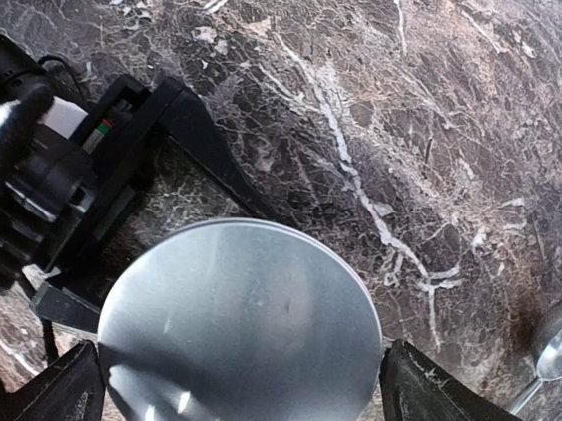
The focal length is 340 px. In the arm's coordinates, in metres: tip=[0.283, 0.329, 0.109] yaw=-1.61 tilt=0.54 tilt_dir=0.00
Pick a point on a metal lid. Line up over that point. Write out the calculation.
Metal lid: at (241, 325)
Spot straight below the gripper: (242, 364)
Gap right in the picture ~ -0.001 m
Gap up in the picture ~ 0.014 m
Picture right, in the arm's axes = (cos(yaw), sin(yaw)) = (cos(-1.61), sin(-1.61)) = (-0.039, -0.999)
Picture up, in the arm's axes = (-sin(yaw), cos(yaw)) = (0.999, -0.039)
Move = gap right * picture right + gap up * picture up = -0.001 * (-0.039, -0.999) + 0.014 * (0.999, -0.039) = (0.014, 0.000) m
Goal = tip + move = (0.283, 0.329) + (0.014, 0.000) = (0.297, 0.329) m
Distance to move = sqrt(0.014**2 + 0.000**2) = 0.014 m
Lined up already (within 0.02 m)? 0.014 < 0.02, so yes
